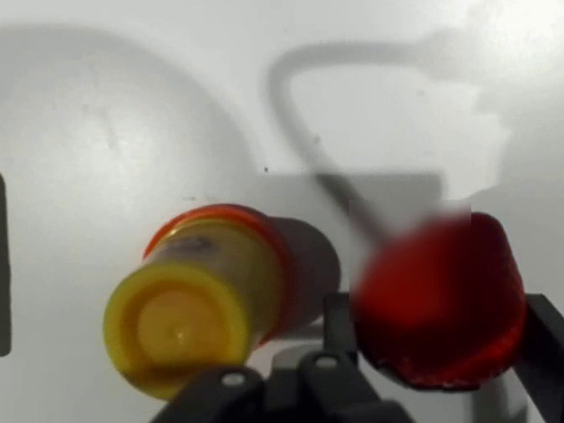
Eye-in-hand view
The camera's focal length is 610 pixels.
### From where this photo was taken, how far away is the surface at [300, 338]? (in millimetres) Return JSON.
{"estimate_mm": 210}

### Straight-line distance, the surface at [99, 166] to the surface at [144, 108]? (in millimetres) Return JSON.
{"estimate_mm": 25}

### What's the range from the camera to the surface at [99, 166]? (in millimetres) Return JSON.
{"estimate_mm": 208}

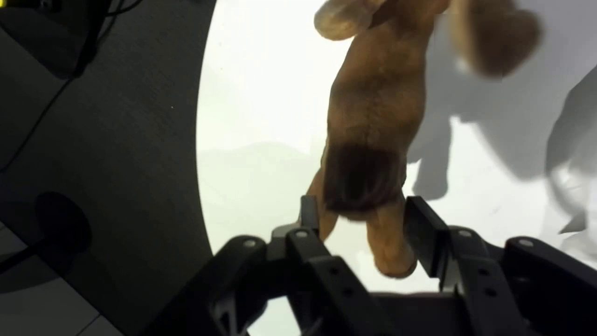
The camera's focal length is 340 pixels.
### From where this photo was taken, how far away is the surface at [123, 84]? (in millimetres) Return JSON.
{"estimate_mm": 1275}

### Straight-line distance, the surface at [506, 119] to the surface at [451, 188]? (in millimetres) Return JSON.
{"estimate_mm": 81}

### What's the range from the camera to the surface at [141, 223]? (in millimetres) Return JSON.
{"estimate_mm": 1539}

